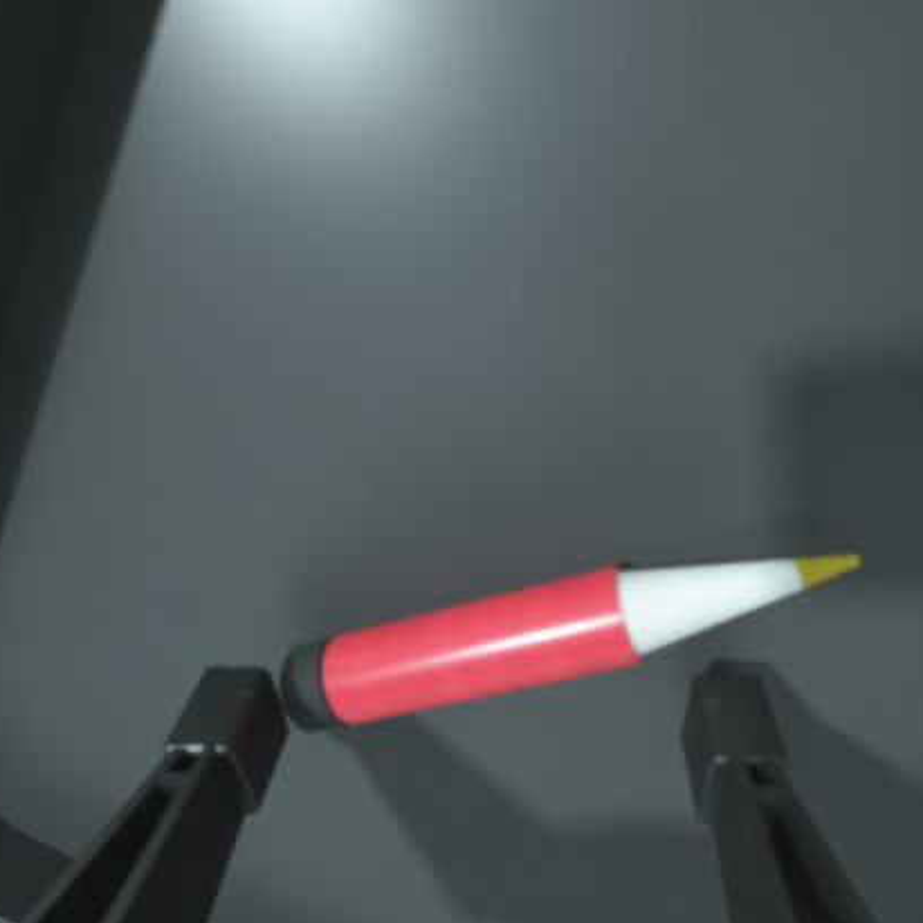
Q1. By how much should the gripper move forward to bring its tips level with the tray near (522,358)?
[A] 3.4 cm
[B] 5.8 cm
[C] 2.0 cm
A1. C

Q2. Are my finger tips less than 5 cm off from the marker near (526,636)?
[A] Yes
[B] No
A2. A

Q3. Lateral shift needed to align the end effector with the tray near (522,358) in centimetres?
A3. 0.6 cm to the right

